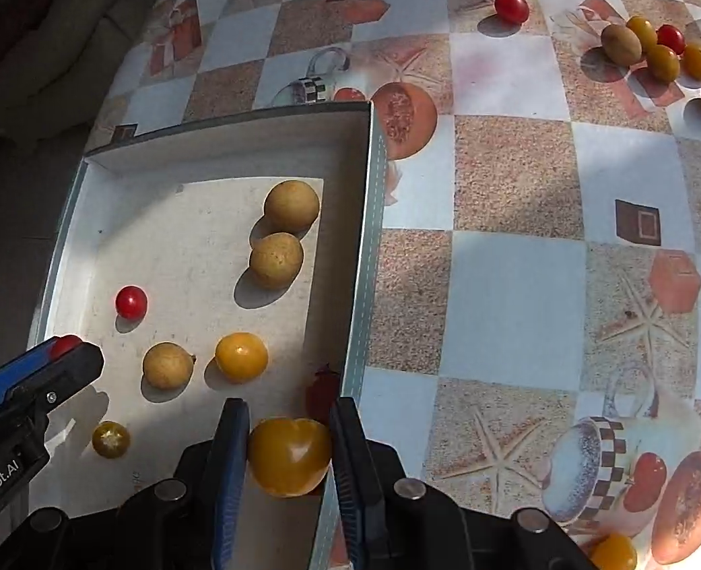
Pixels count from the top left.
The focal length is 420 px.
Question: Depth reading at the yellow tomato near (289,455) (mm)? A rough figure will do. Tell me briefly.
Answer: Close to 99 millimetres.

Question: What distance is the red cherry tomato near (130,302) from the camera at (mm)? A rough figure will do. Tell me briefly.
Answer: About 212 millimetres from the camera.

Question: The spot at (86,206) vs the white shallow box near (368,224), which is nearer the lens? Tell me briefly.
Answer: Looks like the white shallow box near (368,224).

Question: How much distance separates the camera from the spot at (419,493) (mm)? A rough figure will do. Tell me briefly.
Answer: Somewhere near 73 millimetres.

